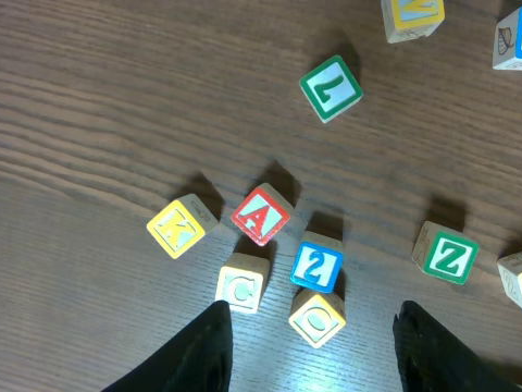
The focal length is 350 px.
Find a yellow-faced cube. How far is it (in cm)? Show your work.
Location: (319, 316)
Endpoints: (298, 332), (336, 295)
Span in pixels = √((336 − 298)² + (332 − 295)²) = 53 px
Real span ≈ 3.7 cm
Distance from the camera = focal length × real span / span in pixels = 350 × 3.7 / 53 = 24.4 cm
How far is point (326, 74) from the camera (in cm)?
21.6
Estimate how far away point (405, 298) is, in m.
0.266
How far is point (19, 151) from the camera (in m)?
0.262
